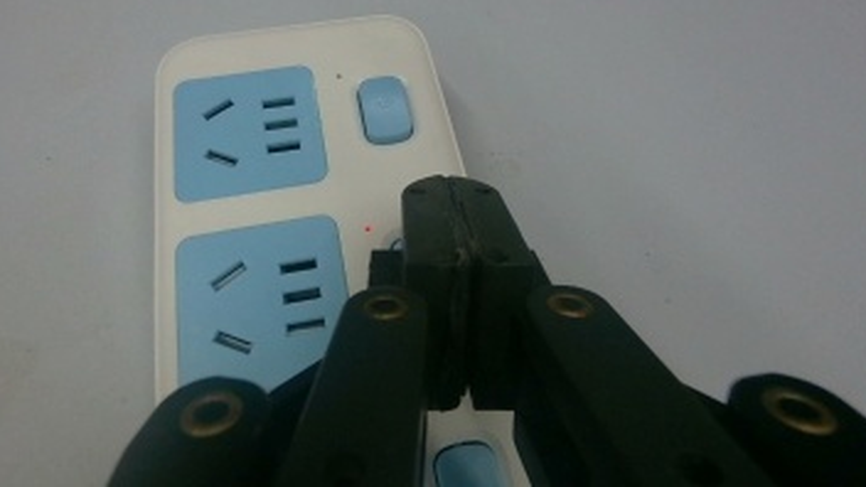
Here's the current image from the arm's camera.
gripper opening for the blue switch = 1 cm
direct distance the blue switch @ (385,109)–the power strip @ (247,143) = 3 cm
